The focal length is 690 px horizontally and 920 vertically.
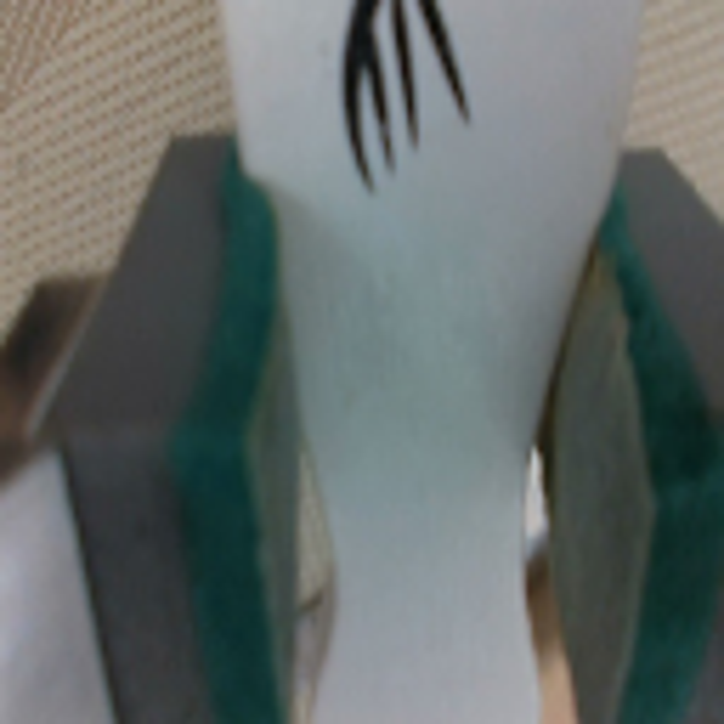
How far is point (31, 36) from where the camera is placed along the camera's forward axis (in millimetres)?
117

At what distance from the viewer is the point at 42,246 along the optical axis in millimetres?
131

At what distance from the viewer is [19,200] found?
128 millimetres

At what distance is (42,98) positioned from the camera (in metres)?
0.12

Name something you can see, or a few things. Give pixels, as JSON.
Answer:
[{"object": "white fish", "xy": [427, 370]}]

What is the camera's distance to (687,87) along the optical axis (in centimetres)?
14.2

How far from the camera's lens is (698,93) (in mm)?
143
